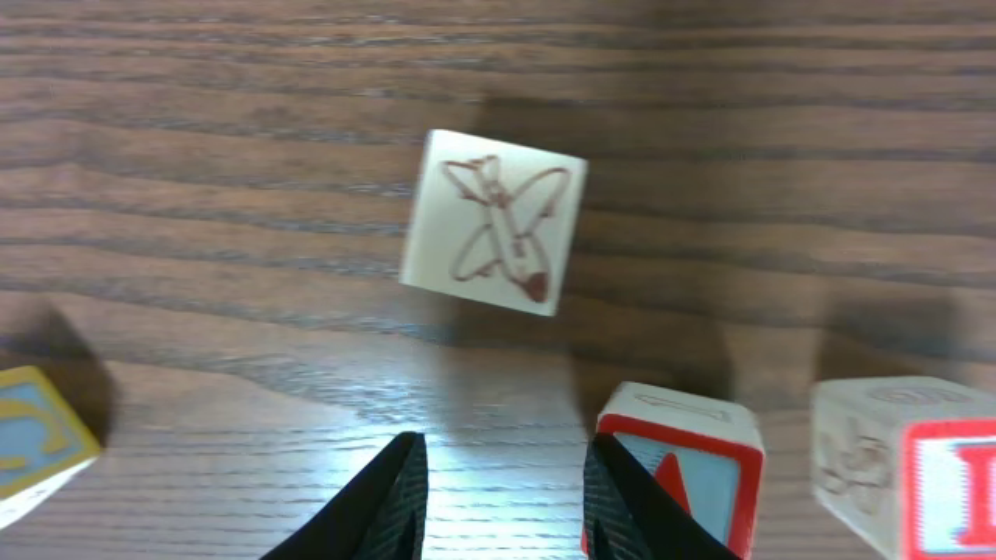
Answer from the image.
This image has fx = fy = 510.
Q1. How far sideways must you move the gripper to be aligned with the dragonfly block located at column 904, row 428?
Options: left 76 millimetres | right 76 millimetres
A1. right 76 millimetres

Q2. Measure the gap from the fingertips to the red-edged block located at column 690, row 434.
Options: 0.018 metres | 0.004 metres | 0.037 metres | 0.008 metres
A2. 0.037 metres

